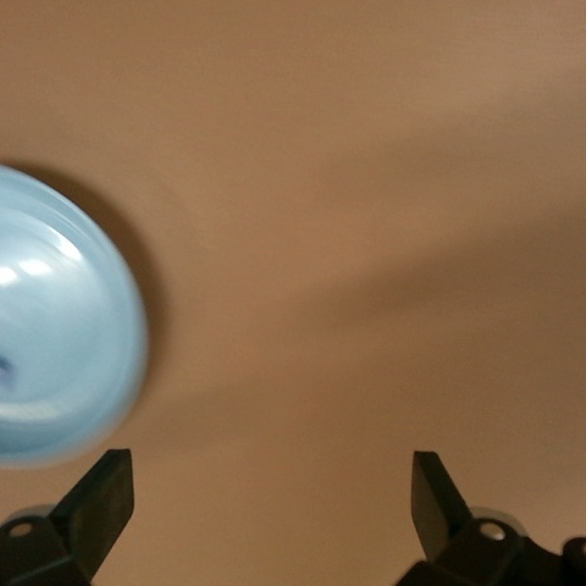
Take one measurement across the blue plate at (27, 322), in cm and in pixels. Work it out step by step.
Actual size ≈ 19.3 cm
Opposite edges: (26, 176), (26, 463)
Apparent size = 463 − 176 = 287 px
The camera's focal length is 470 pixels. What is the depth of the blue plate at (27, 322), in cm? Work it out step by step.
Depth = focal length × actual size / apparent size = 470 × 19.3 / 287 = 31.6 cm
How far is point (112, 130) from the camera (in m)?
0.298
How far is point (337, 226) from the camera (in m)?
0.311
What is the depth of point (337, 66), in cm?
28.9
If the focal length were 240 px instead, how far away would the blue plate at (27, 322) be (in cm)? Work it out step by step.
Depth = focal length × actual size / apparent size = 240 × 19.3 / 287 = 16.1 cm
